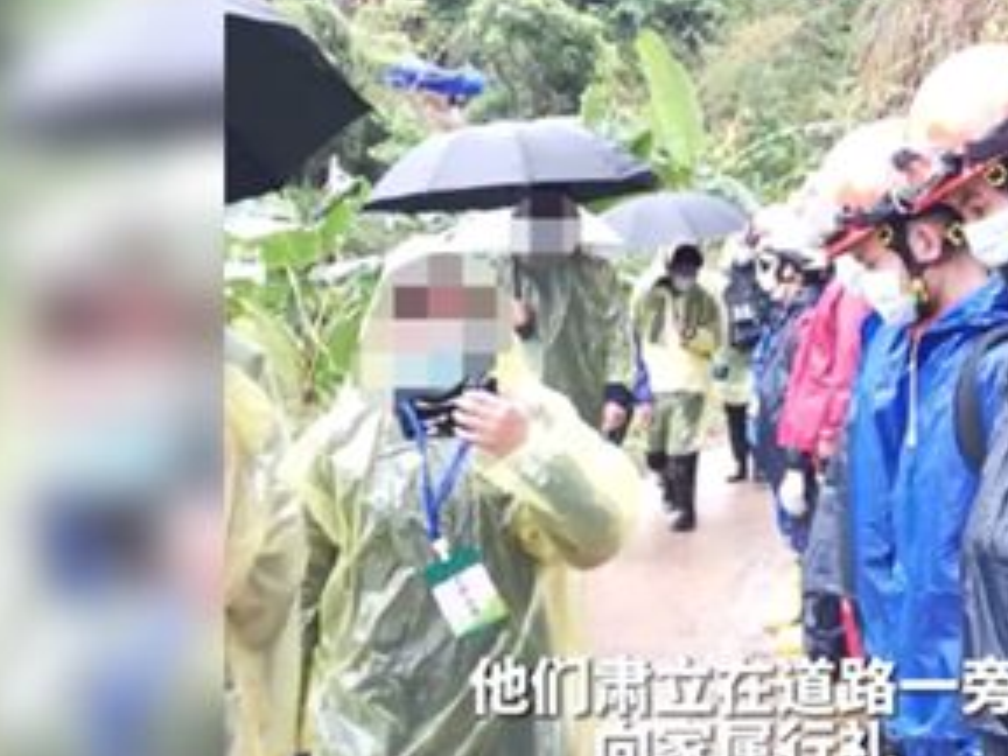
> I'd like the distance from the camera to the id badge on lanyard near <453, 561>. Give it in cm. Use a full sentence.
From where the picture was taken, the id badge on lanyard near <453, 561> is about 437.6 cm away.
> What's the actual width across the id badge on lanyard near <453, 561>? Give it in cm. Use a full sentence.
To grasp the id badge on lanyard near <453, 561>, the gripper must open about 7.7 cm.
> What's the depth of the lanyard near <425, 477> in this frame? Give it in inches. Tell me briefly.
The lanyard near <425, 477> sits 171.6 in from the camera.
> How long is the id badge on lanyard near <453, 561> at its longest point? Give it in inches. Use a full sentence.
End to end, the id badge on lanyard near <453, 561> spans about 13.9 in.
